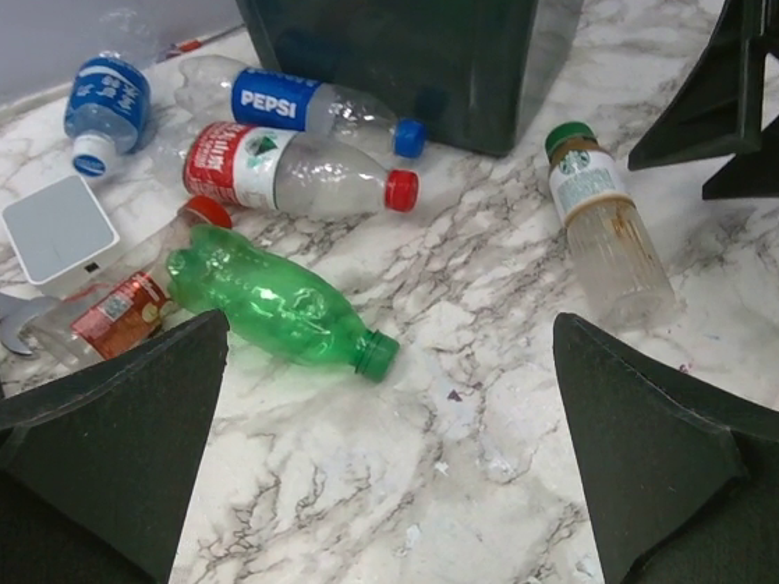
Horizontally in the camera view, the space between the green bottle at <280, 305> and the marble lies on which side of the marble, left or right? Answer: Left
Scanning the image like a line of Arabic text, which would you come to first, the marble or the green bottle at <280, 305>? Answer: The marble
